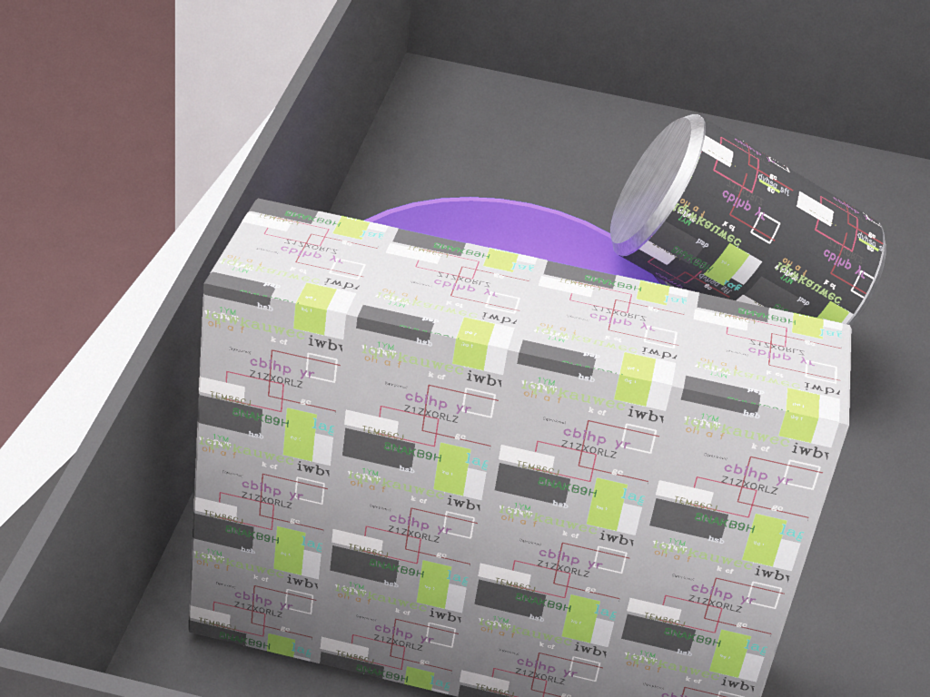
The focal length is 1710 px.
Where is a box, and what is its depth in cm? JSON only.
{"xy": [501, 465], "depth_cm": 59.5}
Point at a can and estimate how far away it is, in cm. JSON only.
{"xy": [745, 227], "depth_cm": 76.5}
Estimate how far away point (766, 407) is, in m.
0.56
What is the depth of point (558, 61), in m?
1.02
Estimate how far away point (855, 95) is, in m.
0.99
